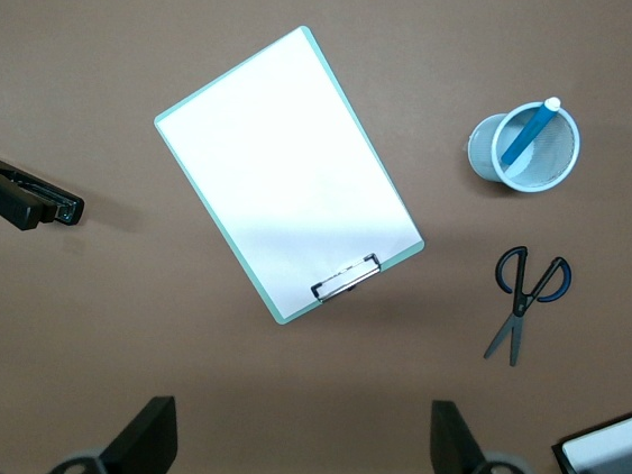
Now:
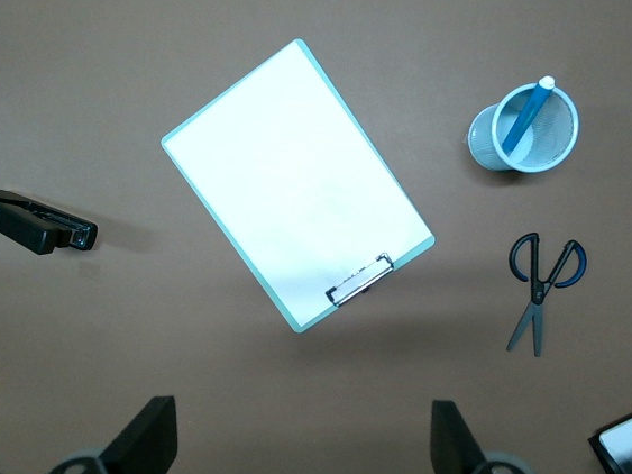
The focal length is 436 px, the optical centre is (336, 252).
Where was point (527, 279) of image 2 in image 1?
[511, 291]
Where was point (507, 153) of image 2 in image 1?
[504, 168]
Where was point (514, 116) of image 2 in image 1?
[517, 129]
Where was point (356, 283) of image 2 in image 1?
[342, 281]
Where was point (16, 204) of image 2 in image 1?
[0, 173]
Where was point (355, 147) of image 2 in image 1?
[352, 144]
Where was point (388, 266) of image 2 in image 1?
[376, 267]
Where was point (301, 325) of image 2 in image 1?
[284, 317]
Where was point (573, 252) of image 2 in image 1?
[559, 268]
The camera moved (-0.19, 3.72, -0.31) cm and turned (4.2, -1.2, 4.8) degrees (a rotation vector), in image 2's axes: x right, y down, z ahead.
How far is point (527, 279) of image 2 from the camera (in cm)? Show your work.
Match in image 1: (511, 291)
Lens distortion: small
With the camera's turn undone = (511, 291) rotated by (-4.2, 1.2, -4.8) degrees = (527, 308)
Disparity in y = 308 − 279 = 29 px
Pixels from centre = 308 − 252 = 56 px
Depth = (focal length × move down − pixels from centre × move ahead) / disparity = (436 × 3.72 − 56 × (-0.31)) / 29 = (1621.92 − (-17.36)) / 29 = 1639.28 / 29 = 56.5 cm
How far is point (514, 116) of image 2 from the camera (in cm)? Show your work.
Match in image 1: (517, 129)
Lens distortion: small
With the camera's turn undone = (517, 129) rotated by (-4.2, 1.2, -4.8) degrees = (515, 147)
Disparity in y = 147 − 116 = 31 px
Pixels from centre = 147 − 252 = -105 px
Depth = (focal length × move down − pixels from centre × move ahead) / disparity = (436 × 3.72 − (-105) × (-0.31)) / 31 = (1621.92 − 32.55) / 31 = 1589.37 / 31 = 51.3 cm
